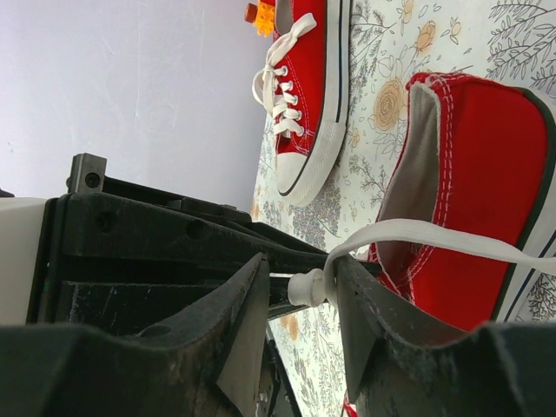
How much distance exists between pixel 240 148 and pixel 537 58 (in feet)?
2.03

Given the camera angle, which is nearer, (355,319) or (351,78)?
(355,319)

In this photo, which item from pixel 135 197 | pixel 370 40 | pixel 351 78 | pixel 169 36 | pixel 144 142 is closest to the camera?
pixel 135 197

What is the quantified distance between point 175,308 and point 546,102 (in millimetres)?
163

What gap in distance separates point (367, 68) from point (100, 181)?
0.819 feet

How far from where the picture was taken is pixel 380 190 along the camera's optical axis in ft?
0.94

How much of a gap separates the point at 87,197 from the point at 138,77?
1.976ft

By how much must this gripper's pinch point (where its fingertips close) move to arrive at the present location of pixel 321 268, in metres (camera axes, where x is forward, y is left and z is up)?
(0.010, -0.009, -0.005)

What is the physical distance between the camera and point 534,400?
2.8 centimetres

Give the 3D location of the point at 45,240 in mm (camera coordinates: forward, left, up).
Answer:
(141, 84, -12)

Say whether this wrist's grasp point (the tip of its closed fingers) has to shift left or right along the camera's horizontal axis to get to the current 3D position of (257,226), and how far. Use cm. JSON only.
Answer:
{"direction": "left", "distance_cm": 2.0}

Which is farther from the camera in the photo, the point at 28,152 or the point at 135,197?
the point at 28,152

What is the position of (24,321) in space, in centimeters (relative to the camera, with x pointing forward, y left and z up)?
(13.7, 8.9, -4.0)

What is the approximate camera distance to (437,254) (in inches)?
5.67

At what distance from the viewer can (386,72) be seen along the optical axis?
0.959 ft

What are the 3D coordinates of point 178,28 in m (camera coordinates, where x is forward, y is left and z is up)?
(0.648, 0.167, 0.305)

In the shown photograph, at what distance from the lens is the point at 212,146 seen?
740 mm

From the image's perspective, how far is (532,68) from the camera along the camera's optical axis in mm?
170

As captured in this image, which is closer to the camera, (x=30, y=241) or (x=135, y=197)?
(x=30, y=241)

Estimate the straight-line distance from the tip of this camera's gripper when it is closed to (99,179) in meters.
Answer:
0.09

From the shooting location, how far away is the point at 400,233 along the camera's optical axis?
5.51 inches

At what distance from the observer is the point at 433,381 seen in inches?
1.72

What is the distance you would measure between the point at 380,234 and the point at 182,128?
2.070ft

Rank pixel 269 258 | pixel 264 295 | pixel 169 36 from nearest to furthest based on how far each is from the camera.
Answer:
pixel 264 295 → pixel 269 258 → pixel 169 36

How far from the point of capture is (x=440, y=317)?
0.15 meters

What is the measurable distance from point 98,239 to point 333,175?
0.889ft

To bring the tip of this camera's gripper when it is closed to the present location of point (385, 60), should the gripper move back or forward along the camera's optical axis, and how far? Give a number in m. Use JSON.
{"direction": "forward", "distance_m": 0.147}
